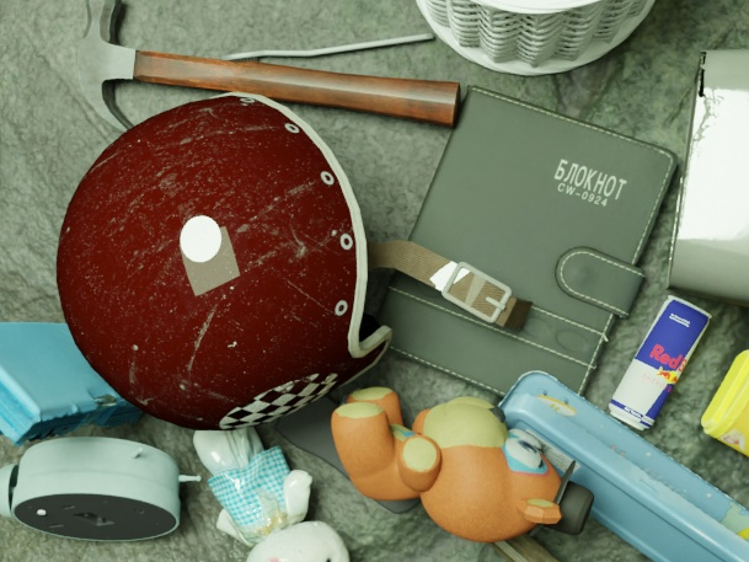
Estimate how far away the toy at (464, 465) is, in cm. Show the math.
Edge pixels: (333, 410), (567, 511)
Actual span across the view ≈ 17.0 cm
Span in the image = √((567 - 333)² + (511 - 410)²) = 255 px
Focal length ≈ 1130 px
Distance = focal length · actual span / span in the image = 1130 · 17.0 / 255 = 75.3 cm
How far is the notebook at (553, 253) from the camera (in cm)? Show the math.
Edge pixels: (588, 123), (480, 388)
Actual span across the view ≈ 21.0 cm
Span in the image = √((588 - 480)² + (388 - 123)²) = 286 px
Distance = focal length · actual span / span in the image = 1130 · 21.0 / 286 = 83.0 cm
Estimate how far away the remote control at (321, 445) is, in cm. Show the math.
Edge pixels: (309, 404), (401, 513)
Actual span across the view ≈ 10.8 cm
Span in the image = √((401 - 309)² + (513 - 404)²) = 143 px
Distance = focal length · actual span / span in the image = 1130 · 10.8 / 143 = 85.3 cm
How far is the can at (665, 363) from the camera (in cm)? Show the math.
Edge pixels: (692, 303), (624, 424)
Actual span across the view ≈ 9.8 cm
Span in the image = √((692 - 624)² + (424 - 303)²) = 139 px
Distance = focal length · actual span / span in the image = 1130 · 9.8 / 139 = 79.7 cm
